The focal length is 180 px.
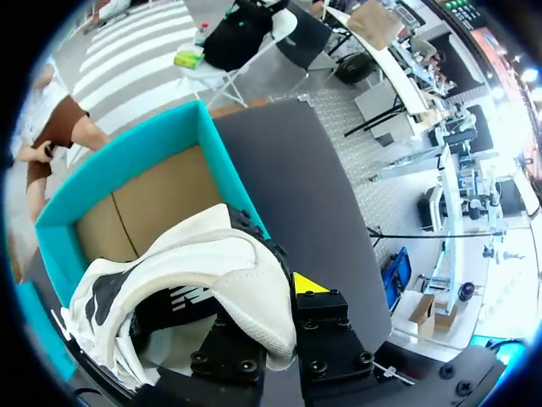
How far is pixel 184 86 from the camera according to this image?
3.175 feet

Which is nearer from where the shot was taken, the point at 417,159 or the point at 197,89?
the point at 197,89

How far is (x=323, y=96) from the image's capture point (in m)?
1.482

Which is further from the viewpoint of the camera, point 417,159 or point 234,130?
point 417,159

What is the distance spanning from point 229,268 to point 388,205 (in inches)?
79.75

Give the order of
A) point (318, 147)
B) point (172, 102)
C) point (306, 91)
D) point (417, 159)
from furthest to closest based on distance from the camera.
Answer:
point (306, 91) → point (417, 159) → point (172, 102) → point (318, 147)

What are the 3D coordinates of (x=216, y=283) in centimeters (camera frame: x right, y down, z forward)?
(-2.9, 3.3, 7.0)

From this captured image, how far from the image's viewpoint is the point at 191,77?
604 millimetres

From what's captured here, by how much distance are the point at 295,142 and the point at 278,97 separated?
45.48 inches

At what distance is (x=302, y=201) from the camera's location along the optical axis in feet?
1.323

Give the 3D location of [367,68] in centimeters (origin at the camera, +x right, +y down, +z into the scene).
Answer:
(93.0, -154.7, 134.6)

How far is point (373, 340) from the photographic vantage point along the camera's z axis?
1.633ft

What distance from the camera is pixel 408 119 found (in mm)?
1281

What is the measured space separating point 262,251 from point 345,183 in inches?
16.47

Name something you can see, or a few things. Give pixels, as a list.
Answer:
- teal cardboard shoebox [128,162]
- white mesh sneaker [196,271]

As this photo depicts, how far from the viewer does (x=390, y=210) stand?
173.7cm

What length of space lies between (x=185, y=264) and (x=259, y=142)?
342 mm

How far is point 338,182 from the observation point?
0.452 metres
